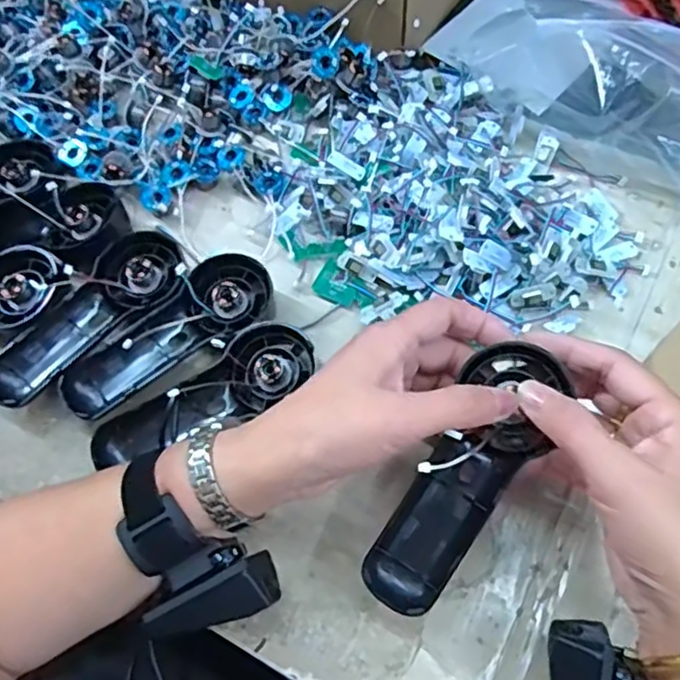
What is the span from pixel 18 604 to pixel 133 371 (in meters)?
0.15

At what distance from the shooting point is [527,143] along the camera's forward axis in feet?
1.69

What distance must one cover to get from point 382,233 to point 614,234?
0.17 meters

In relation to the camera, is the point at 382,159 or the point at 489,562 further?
the point at 382,159

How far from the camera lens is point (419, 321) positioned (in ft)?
1.14

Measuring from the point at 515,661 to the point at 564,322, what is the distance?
214 millimetres

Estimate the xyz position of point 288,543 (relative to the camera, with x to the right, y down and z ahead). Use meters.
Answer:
(-0.031, 0.122, 0.395)

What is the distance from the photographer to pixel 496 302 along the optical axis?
0.45 meters

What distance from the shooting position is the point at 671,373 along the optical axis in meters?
0.43

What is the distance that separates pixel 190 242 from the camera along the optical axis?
0.49 metres

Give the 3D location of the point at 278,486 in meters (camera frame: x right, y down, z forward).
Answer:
(-0.031, 0.073, 0.327)

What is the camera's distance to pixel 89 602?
1.134ft

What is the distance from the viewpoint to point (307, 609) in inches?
14.89

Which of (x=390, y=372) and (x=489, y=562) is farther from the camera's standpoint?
(x=489, y=562)

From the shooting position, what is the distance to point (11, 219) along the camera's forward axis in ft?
1.55

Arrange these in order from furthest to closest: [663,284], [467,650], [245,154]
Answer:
[245,154] > [663,284] > [467,650]

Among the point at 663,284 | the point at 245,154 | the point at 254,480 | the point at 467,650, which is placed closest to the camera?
the point at 254,480

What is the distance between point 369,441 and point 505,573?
13.9 cm

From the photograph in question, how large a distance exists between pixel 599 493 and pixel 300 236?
281 mm

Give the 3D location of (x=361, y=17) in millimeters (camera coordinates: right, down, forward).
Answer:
(18, -262, 533)

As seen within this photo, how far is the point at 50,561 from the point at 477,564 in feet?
0.77

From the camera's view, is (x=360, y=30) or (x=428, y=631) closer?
(x=428, y=631)

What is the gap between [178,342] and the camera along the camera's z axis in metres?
0.44
